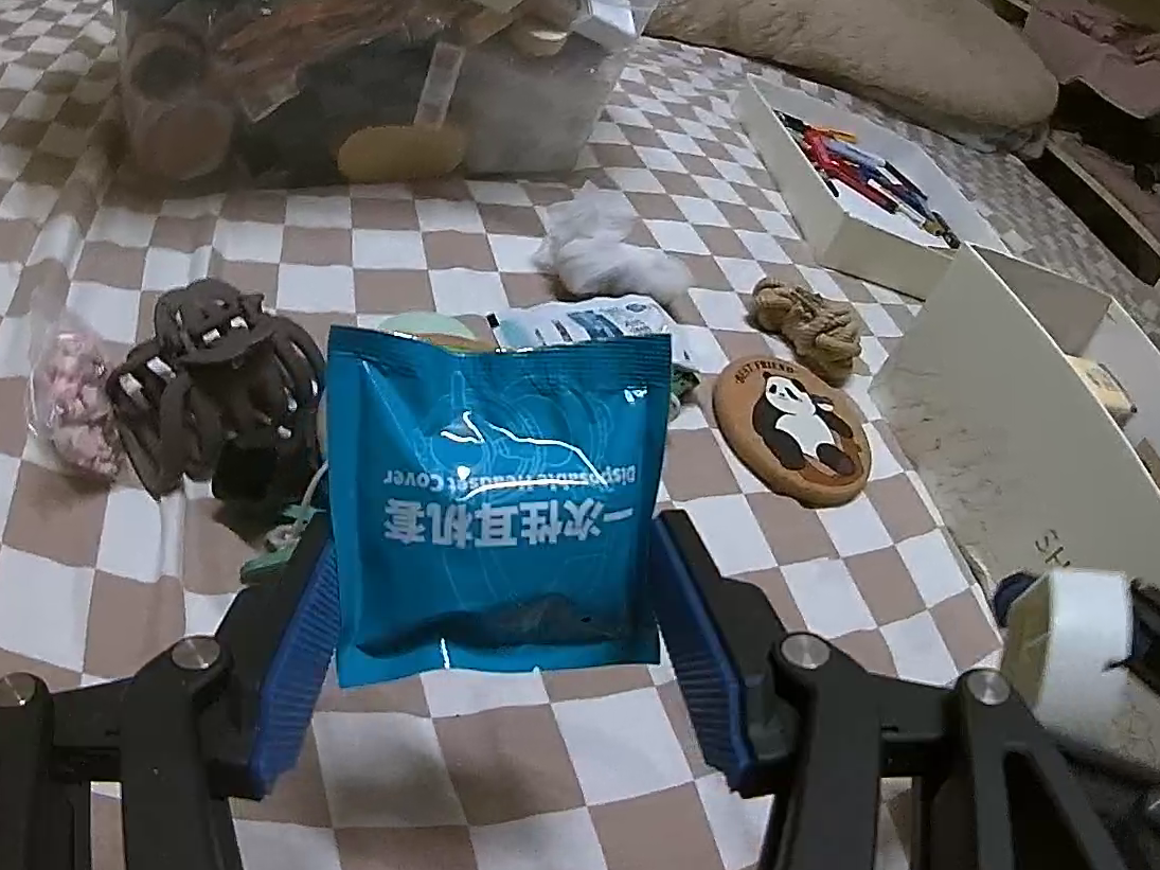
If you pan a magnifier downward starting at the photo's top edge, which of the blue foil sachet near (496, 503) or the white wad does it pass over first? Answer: the white wad
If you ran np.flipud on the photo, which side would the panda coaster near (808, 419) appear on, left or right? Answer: right
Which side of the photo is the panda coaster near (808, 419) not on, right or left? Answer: left
